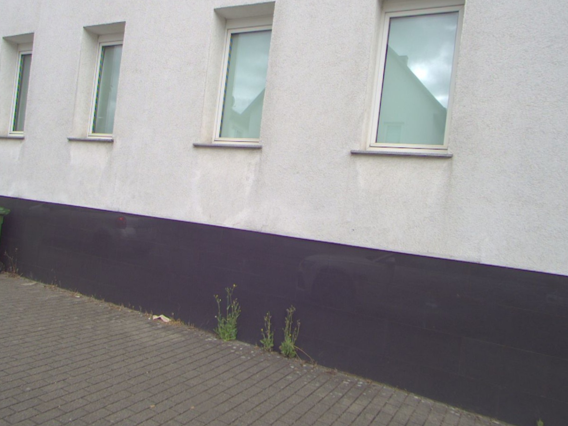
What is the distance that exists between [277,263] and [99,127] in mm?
3536

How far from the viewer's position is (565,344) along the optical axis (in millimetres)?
3604

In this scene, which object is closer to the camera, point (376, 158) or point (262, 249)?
point (376, 158)

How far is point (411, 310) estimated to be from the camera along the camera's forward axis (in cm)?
405

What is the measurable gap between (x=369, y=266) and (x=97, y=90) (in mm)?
4420

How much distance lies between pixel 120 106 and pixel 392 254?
12.2 ft

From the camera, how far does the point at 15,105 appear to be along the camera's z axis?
698cm

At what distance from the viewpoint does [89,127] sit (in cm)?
627

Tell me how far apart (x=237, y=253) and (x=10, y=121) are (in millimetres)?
4783

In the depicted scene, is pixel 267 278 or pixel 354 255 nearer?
pixel 354 255

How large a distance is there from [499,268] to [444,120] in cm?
138

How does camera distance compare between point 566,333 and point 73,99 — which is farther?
point 73,99

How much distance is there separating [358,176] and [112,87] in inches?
147

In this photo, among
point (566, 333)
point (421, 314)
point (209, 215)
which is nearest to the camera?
point (566, 333)

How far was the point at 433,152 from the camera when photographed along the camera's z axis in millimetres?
4357

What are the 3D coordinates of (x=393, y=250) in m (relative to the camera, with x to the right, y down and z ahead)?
(0.95, 0.31, 4.18)

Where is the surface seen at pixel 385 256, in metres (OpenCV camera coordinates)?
(0.89, 0.37, 4.19)

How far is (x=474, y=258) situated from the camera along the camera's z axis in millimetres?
3931

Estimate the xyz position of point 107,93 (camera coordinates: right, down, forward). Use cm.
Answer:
(-254, -166, 648)

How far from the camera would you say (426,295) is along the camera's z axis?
4033mm

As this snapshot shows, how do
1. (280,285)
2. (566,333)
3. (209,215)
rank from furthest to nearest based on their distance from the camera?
(209,215) > (280,285) > (566,333)

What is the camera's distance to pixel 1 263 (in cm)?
641

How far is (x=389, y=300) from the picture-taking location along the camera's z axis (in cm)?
416
